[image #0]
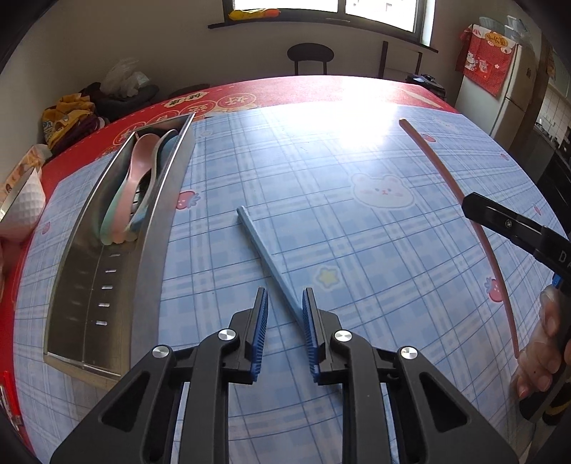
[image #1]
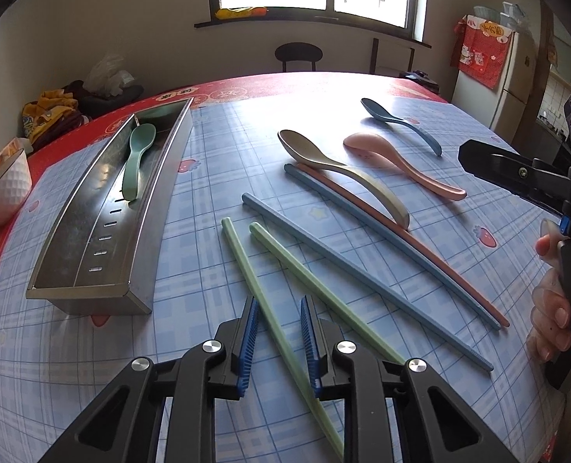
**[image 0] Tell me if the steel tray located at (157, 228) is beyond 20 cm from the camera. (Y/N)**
N.

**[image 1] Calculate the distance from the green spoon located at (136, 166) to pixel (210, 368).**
21.4 cm.

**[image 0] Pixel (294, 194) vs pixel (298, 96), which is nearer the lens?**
Pixel (294, 194).

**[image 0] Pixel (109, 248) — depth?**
15.9 cm.

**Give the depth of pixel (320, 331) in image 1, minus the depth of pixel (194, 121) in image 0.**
-20.1 cm.

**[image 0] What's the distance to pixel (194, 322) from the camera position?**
12.6 cm.

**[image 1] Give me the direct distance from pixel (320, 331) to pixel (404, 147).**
26.3 cm.

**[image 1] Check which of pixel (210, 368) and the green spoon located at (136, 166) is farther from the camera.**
The green spoon located at (136, 166).

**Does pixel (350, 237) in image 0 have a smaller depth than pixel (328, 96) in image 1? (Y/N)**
Y.

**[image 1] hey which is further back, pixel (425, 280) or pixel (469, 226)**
Pixel (469, 226).

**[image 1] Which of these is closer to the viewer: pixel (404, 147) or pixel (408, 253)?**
Pixel (408, 253).

